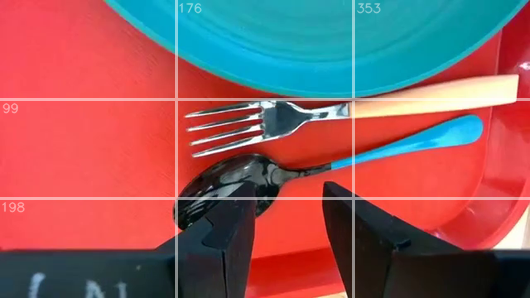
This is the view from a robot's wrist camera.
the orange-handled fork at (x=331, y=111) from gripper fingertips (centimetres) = 7
